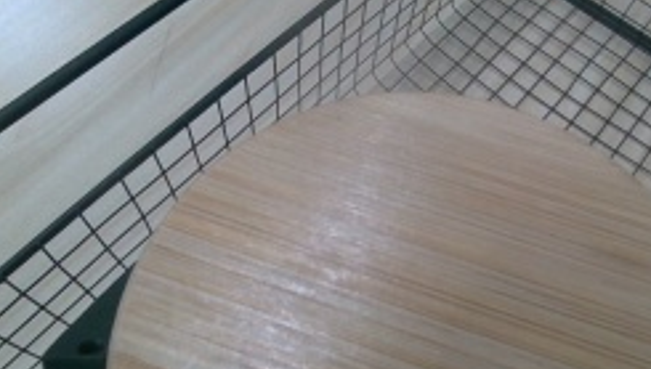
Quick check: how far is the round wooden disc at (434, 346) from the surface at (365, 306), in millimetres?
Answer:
9 millimeters
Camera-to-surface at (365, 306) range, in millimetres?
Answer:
65 millimeters
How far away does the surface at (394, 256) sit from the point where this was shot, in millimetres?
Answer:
68 millimeters
